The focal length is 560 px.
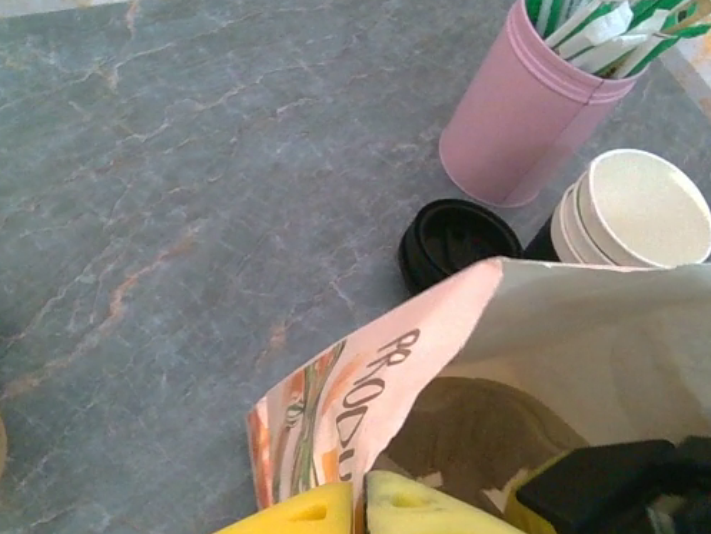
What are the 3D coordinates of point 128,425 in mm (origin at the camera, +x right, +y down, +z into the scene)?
(-146, 102, 355)

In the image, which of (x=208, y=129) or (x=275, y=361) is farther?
(x=208, y=129)

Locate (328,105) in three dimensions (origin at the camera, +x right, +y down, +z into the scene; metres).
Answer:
(-0.025, -0.145, 0.516)

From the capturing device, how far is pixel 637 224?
34.7 cm

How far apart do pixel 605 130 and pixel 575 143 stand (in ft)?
0.596

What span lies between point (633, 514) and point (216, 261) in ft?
1.079

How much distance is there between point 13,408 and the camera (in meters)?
0.344

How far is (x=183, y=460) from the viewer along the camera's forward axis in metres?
0.353

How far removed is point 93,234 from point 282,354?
0.532ft

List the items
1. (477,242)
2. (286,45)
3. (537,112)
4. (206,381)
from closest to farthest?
1. (206,381)
2. (537,112)
3. (477,242)
4. (286,45)

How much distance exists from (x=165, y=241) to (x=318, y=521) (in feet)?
1.233

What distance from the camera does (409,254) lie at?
0.417 meters

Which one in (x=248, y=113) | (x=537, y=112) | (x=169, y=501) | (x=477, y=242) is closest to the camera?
(x=169, y=501)

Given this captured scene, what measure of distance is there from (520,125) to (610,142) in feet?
0.703

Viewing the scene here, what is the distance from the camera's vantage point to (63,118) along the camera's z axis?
17.57 inches

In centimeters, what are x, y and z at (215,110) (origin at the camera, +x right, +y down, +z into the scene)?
(-11.8, -13.1, 48.3)

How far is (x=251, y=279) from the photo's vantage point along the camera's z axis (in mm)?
421

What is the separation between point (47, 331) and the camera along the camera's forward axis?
14.56 inches

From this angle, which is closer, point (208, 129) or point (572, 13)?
point (572, 13)

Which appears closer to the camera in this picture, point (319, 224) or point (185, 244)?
point (185, 244)

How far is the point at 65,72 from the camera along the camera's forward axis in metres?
0.465

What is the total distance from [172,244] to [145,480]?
16.8 cm

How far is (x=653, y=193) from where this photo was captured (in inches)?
14.55
